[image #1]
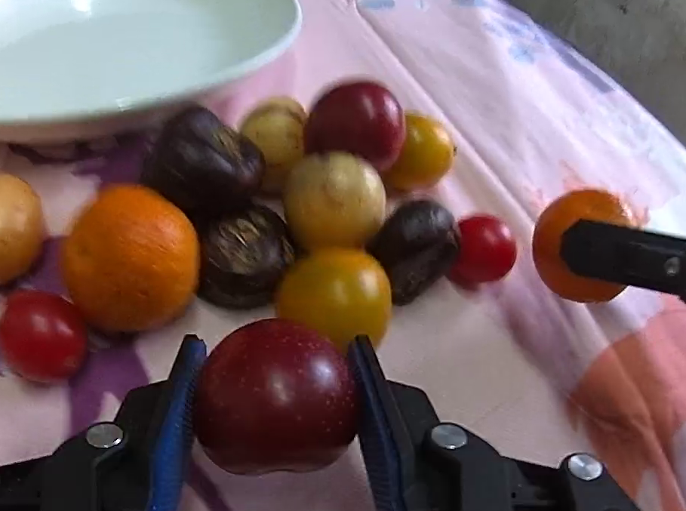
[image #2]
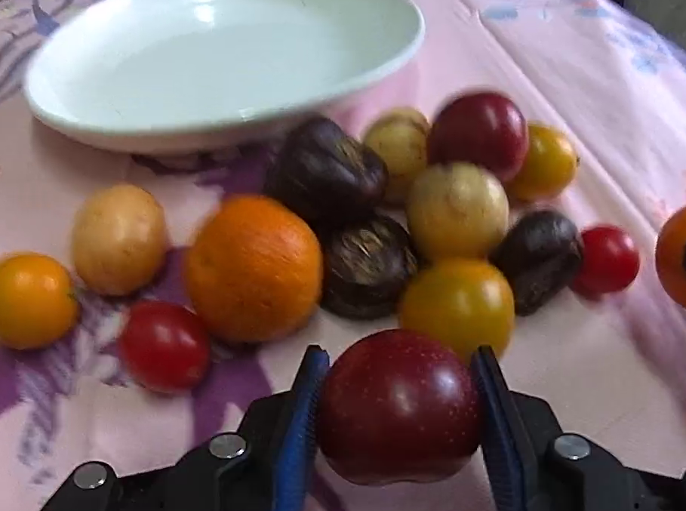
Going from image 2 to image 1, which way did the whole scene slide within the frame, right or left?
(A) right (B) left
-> (B) left
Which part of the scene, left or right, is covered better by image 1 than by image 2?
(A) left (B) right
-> (B) right
